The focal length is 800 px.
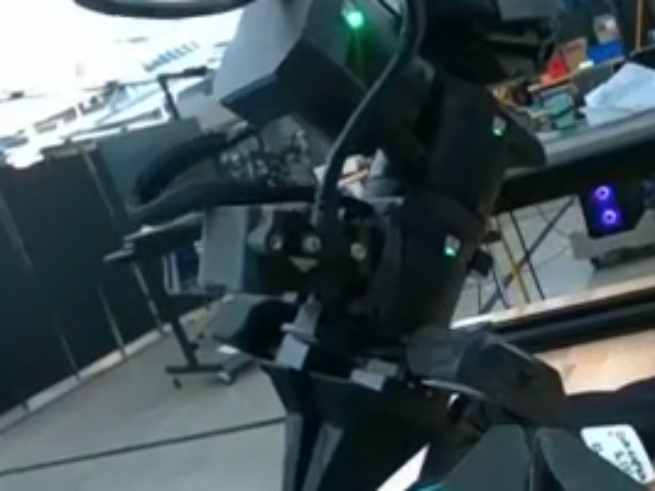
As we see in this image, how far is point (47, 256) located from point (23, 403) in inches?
35.29

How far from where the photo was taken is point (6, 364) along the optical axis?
4945mm

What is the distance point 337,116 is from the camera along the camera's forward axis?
0.305 m

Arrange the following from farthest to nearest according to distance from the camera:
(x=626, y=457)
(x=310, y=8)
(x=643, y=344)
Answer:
(x=643, y=344) → (x=626, y=457) → (x=310, y=8)

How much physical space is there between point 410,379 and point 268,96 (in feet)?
0.388

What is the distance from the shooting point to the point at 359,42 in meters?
0.302

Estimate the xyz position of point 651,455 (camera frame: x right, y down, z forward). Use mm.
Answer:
(225, 146, 517)

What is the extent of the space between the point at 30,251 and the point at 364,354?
509.0 centimetres

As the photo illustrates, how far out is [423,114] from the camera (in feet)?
1.089

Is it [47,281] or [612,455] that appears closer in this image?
[612,455]

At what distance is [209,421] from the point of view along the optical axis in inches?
146.41

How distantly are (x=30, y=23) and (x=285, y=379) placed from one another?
5.691 metres

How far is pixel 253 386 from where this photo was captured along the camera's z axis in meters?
4.003

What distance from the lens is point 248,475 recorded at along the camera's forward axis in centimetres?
294.3

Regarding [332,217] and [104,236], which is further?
[104,236]

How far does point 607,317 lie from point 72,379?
189.74 inches

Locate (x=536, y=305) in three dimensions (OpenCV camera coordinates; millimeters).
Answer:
(235, 67, 872)

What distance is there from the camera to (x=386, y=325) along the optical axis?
0.317m

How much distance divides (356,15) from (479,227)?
10.0 centimetres

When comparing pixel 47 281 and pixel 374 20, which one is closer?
pixel 374 20

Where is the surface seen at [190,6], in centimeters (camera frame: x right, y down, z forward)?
(-4.8, -8.6, 31.0)

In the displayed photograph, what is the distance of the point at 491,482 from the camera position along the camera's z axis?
0.082 meters

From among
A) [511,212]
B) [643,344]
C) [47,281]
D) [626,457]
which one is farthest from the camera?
[47,281]
